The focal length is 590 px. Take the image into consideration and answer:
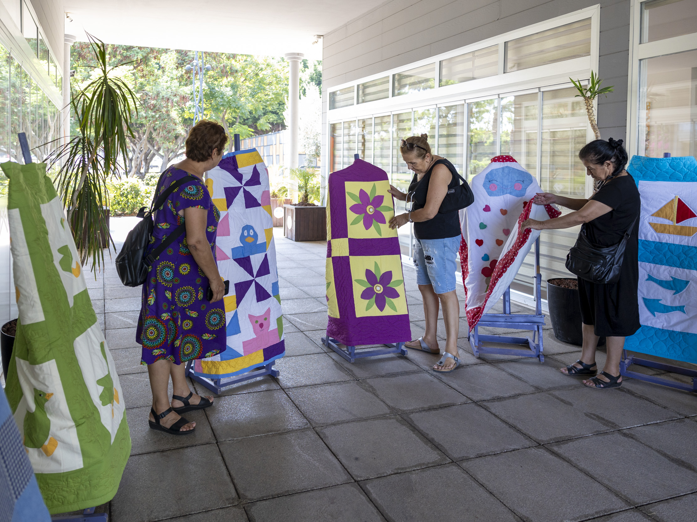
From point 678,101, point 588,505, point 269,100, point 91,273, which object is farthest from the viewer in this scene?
point 269,100

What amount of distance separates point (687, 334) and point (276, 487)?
103 inches

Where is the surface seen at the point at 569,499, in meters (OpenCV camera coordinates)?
(0.84, 0.91, 2.25)

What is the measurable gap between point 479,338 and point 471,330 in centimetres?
32

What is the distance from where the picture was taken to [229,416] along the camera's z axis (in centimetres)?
299

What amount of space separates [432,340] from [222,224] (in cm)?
171

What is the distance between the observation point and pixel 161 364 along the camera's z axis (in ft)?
8.77

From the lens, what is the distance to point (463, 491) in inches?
90.5

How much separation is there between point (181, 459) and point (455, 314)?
1.97m

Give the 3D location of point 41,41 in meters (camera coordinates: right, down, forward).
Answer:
(-2.98, -2.14, 5.80)

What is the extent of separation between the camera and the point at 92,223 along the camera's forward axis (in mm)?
3911

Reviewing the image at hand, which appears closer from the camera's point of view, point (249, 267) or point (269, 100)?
point (249, 267)

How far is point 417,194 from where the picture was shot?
12.4 ft

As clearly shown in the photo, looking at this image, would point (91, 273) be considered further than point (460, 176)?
Yes

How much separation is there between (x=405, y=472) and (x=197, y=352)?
1.06 meters

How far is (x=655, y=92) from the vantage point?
415cm

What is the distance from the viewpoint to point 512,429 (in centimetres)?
287

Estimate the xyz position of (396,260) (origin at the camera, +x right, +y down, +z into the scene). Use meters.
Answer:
(0.33, 0.00, 3.99)

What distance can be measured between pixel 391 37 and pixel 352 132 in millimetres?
1744

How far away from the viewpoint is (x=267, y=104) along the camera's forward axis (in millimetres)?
20638

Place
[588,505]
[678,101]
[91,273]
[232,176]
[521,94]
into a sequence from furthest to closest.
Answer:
[91,273]
[521,94]
[678,101]
[232,176]
[588,505]

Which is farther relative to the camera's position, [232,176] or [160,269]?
[232,176]

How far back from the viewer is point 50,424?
1771 mm
